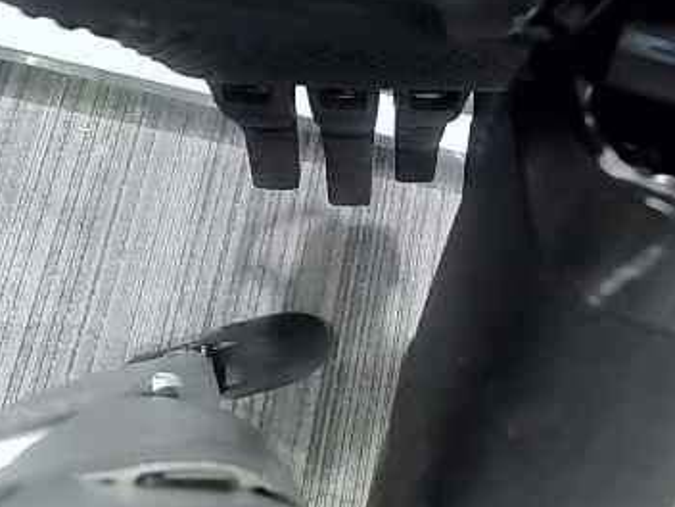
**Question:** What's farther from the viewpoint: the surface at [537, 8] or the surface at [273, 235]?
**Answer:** The surface at [273, 235].

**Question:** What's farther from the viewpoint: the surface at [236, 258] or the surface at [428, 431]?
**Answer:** The surface at [236, 258].

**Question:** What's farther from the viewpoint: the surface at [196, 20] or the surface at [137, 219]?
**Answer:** The surface at [137, 219].

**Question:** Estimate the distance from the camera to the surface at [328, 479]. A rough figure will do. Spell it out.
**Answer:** Five hundred ninety-nine millimetres.

